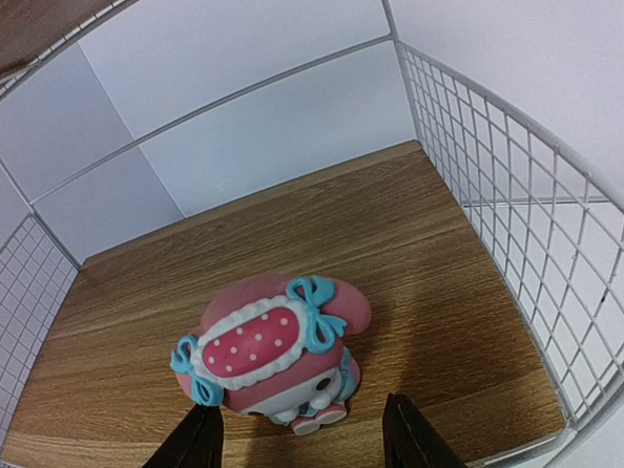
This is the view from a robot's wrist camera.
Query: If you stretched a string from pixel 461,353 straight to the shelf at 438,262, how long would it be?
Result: around 4.4 cm
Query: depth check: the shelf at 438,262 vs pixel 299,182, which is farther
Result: pixel 299,182
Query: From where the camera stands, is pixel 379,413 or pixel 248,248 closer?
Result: pixel 379,413
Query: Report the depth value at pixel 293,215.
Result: around 20.9 cm
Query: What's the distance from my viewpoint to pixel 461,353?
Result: around 11.2 cm
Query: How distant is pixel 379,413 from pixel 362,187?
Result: around 13.1 cm
